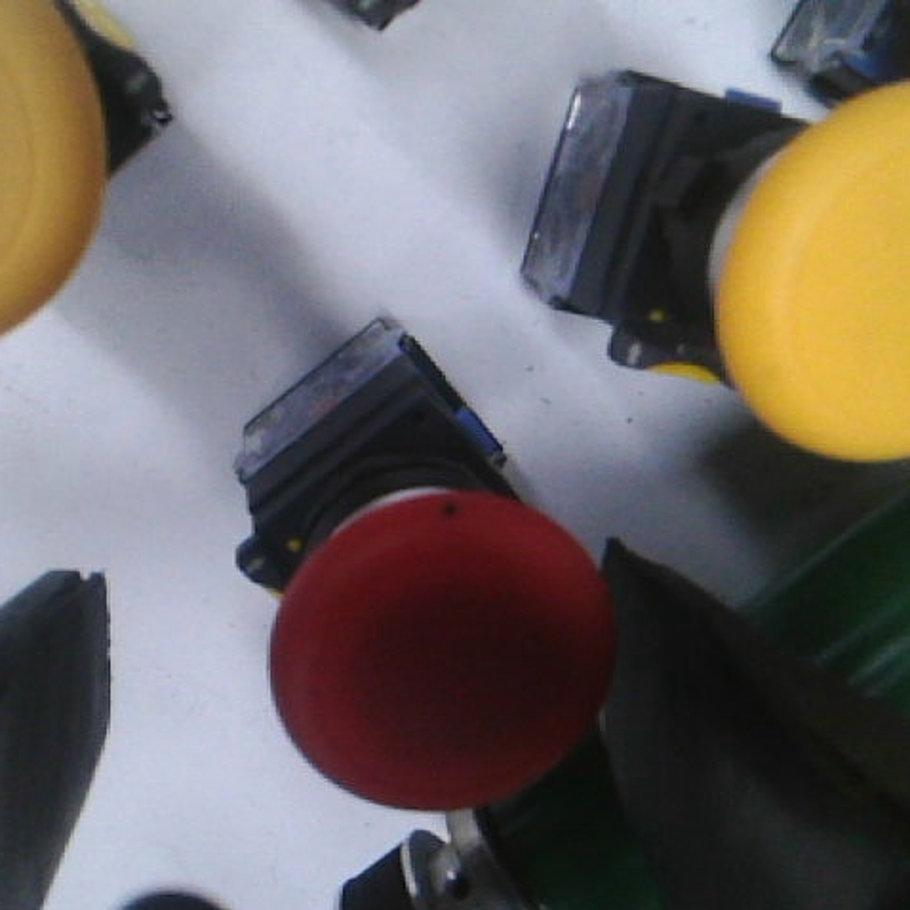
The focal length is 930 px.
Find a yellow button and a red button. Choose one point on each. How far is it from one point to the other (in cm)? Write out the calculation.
Yellow button: at (842, 275), depth ≈ 9.3 cm
Red button: at (440, 648), depth ≈ 10.0 cm
Gap across the image ≈ 5.5 cm
Depth gap = 10.0 − 9.3 = 0.7 cm
Distance = √(gap across the image² + depth gap²) = √(5.5² + 0.7²) = 5.5 cm
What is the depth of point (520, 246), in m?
0.166
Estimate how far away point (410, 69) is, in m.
0.154
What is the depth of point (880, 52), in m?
0.140
